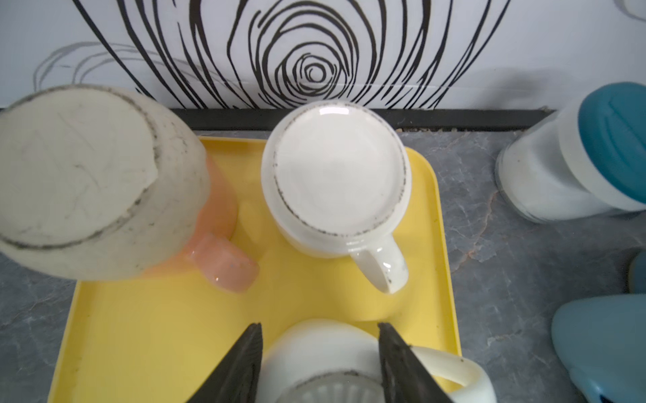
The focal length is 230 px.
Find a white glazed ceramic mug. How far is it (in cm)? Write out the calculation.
Location: (335, 158)
Endpoints: (333, 257), (339, 102)
Apparent size = sqrt((339 - 333)^2 + (257 - 102)^2) = 155 px
Physical size: about 7.8 cm
Depth = focal length * physical size / apparent size = 230 * 7.8 / 155 = 11.6 cm
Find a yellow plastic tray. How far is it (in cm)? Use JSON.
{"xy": [151, 332], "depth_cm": 15.9}
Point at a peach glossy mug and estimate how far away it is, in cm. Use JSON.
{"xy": [117, 197], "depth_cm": 8.9}
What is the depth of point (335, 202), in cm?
11.2
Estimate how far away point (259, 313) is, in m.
0.169
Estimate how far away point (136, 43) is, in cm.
17.6
